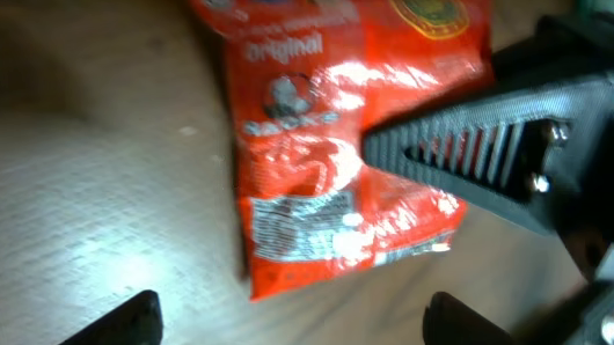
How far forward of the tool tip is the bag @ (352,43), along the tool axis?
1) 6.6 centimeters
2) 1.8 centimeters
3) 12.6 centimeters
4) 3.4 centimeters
1
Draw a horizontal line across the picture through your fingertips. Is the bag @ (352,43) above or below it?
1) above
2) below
1
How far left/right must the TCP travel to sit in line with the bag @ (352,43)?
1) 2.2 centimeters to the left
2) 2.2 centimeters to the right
2
